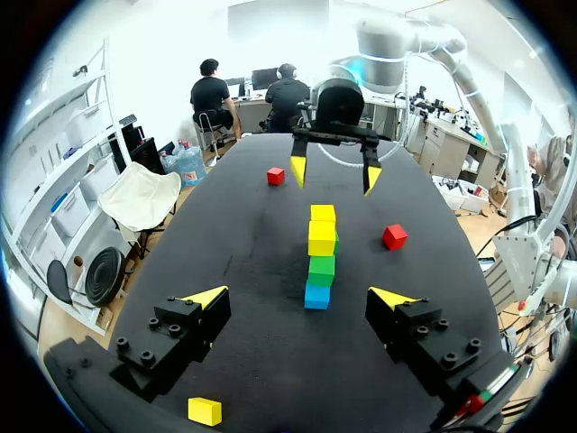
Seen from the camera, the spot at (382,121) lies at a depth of 2.376 m.
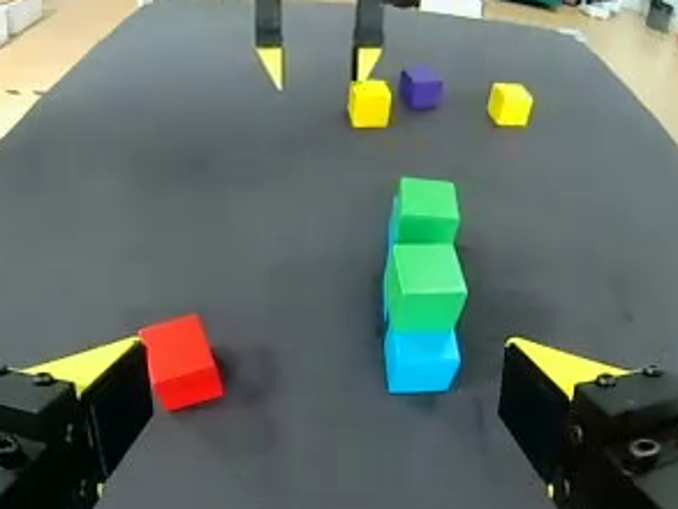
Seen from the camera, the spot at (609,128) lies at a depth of 0.440 m.
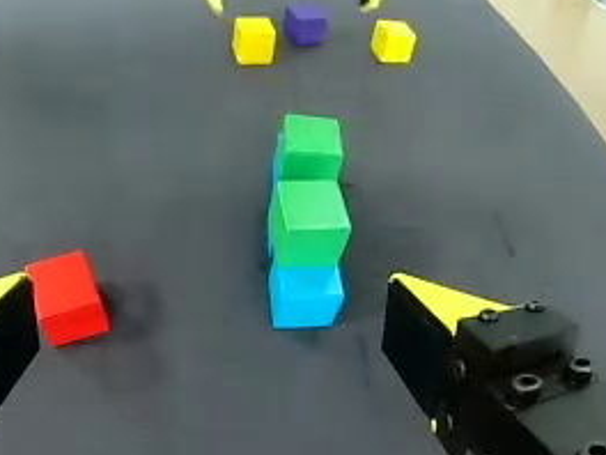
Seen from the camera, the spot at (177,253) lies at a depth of 0.258 m.
